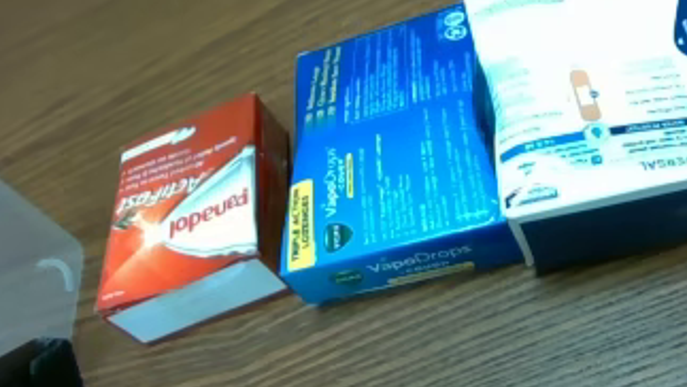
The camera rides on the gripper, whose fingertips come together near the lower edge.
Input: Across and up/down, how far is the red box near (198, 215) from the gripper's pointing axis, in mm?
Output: Move 76 millimeters left and 68 millimeters down.
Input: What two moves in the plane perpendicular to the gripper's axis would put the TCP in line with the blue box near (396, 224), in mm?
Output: Go 1 millimeter left and 52 millimeters down.
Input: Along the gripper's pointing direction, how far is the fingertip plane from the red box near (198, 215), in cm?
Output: About 14.9 centimeters.
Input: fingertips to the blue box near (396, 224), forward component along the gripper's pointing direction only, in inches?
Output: Close to 4.7 inches.
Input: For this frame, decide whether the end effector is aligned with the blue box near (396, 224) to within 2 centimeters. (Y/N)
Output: N
